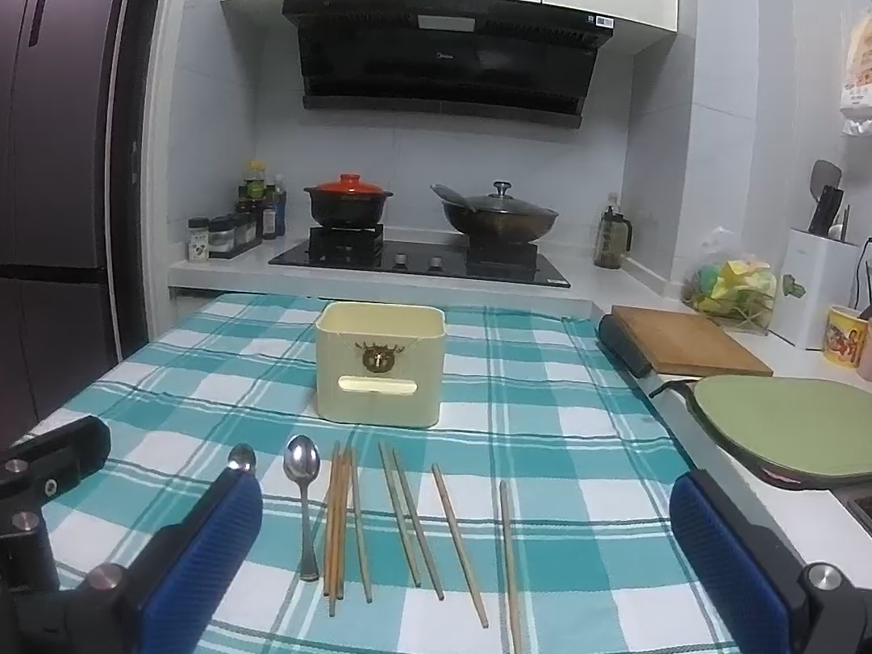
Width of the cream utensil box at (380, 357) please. 0.156 m
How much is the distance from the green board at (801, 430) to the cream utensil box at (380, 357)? 0.542 m
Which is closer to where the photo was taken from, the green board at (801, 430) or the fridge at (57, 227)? the green board
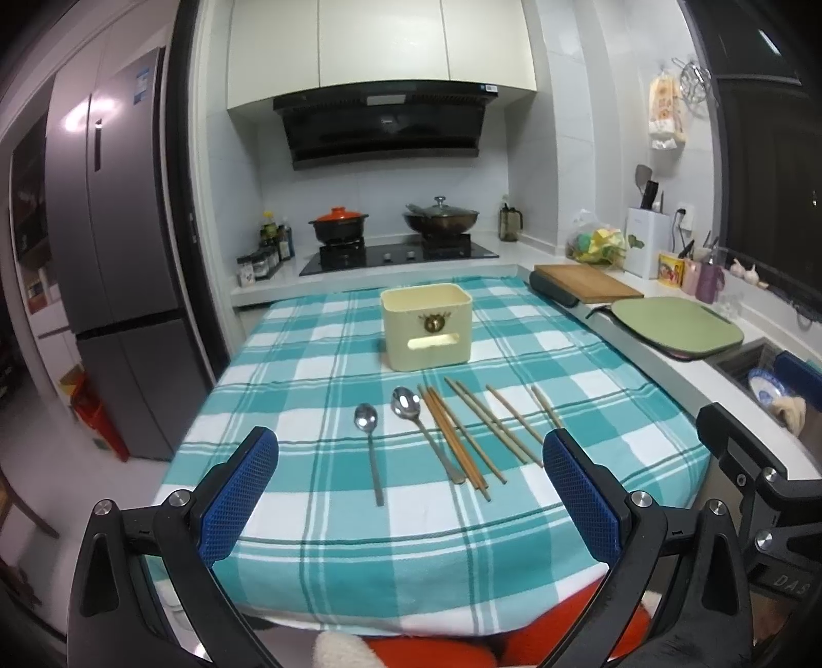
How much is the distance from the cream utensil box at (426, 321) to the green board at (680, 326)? 0.585 m
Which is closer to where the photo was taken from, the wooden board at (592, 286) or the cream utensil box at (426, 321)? the cream utensil box
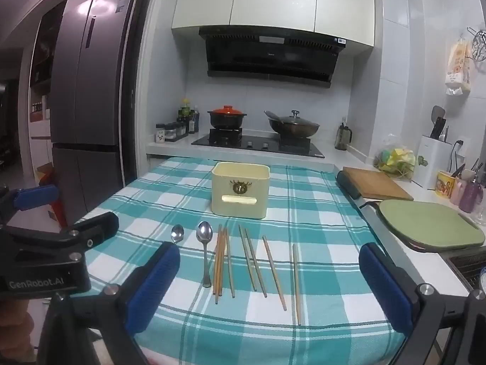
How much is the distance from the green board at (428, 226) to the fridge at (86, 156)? 1.748 m
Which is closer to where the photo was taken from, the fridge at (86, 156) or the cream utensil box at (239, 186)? the cream utensil box
